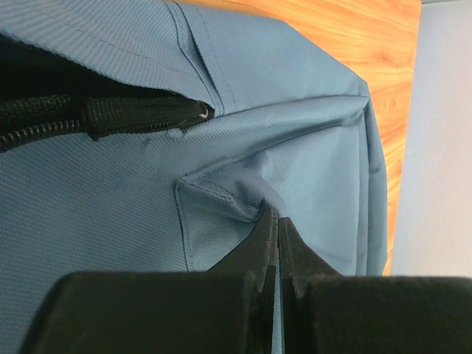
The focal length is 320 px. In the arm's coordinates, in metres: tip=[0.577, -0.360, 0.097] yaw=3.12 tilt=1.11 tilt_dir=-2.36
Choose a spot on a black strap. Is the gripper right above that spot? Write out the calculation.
Black strap: at (73, 118)
Where the gripper would land: (237, 210)
Gap right in the picture ≈ -0.067 m
Gap up in the picture ≈ 0.046 m
Picture right, in the arm's axes = (cos(yaw), sin(yaw)) = (cos(3.12), sin(3.12)) = (-1.000, 0.022)
Picture up, in the arm's axes = (-sin(yaw), cos(yaw)) = (-0.022, -1.000)
Move = gap right × picture right + gap up × picture up = -0.067 × (-1.000, 0.022) + 0.046 × (-0.022, -1.000) = (0.066, -0.047) m
New position = tip + move = (0.577, -0.360) + (0.066, -0.047) = (0.643, -0.407) m
Length of the move = √(0.066² + (-0.047)²) = 0.081 m
Lined up (within 0.02 m)? 0.081 ≥ 0.02, so no
